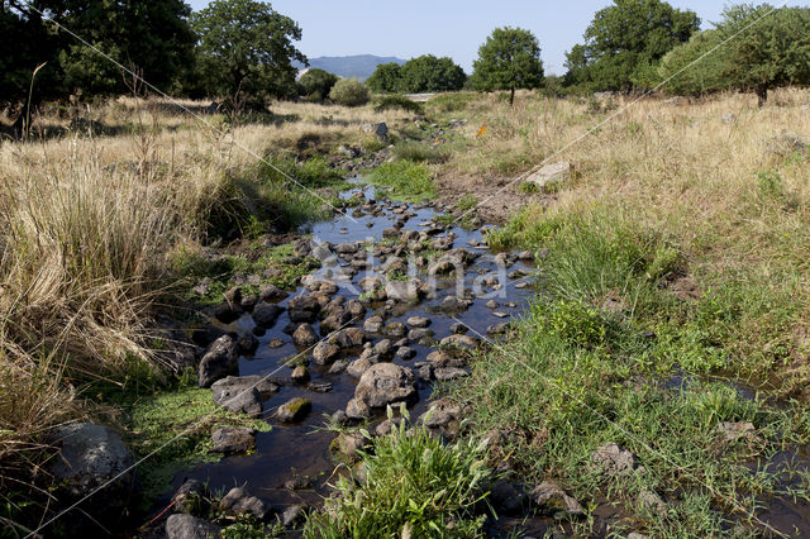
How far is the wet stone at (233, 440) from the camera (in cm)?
350.0
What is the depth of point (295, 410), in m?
3.843
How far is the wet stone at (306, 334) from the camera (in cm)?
504.3
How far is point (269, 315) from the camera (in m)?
5.586
